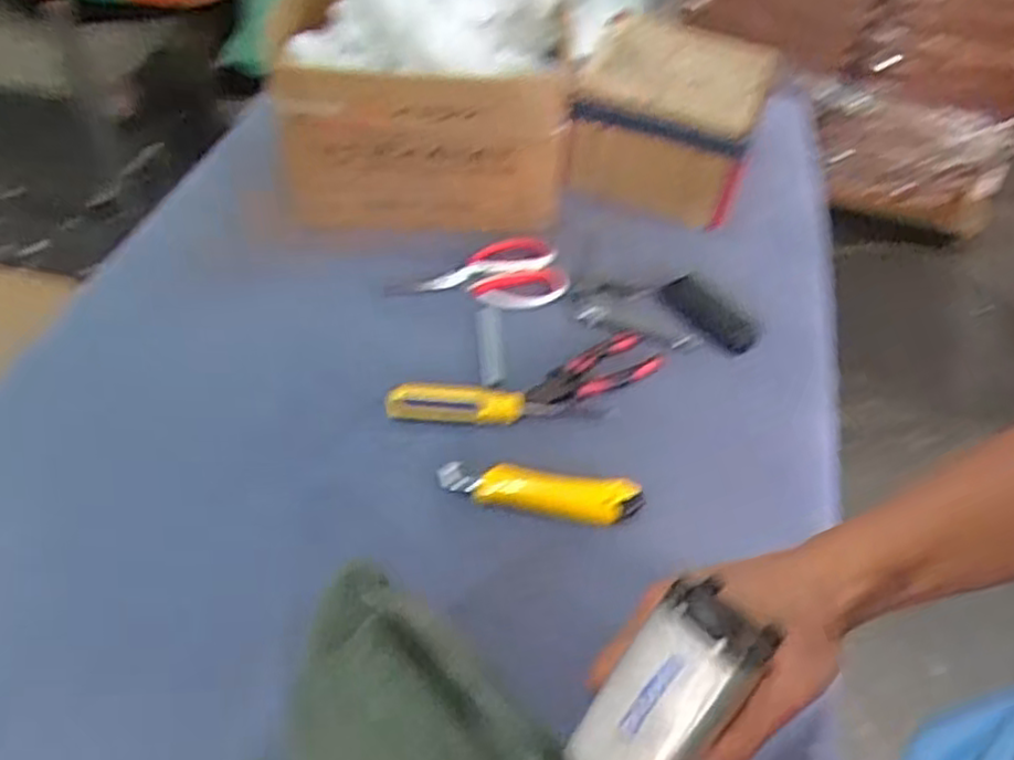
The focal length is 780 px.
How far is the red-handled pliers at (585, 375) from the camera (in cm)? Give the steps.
Edges: (529, 406), (660, 353)
True size across the view ≈ 13.5 cm
Size in pixels = sqrt((660 - 529)^2 + (406 - 353)^2) = 141 px
Depth = focal length * true size / size in pixels = 780 * 13.5 / 141 = 74.7 cm
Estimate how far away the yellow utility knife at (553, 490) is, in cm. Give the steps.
Edges: (437, 480), (641, 506)
True size across the view ≈ 17.5 cm
Size in pixels = sqrt((641 - 437)^2 + (506 - 480)^2) = 206 px
Depth = focal length * true size / size in pixels = 780 * 17.5 / 206 = 66.3 cm
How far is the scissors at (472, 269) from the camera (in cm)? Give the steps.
Edges: (385, 290), (557, 251)
True size across the view ≈ 18.7 cm
Size in pixels = sqrt((557 - 385)^2 + (290 - 251)^2) = 176 px
Depth = focal length * true size / size in pixels = 780 * 18.7 / 176 = 82.9 cm
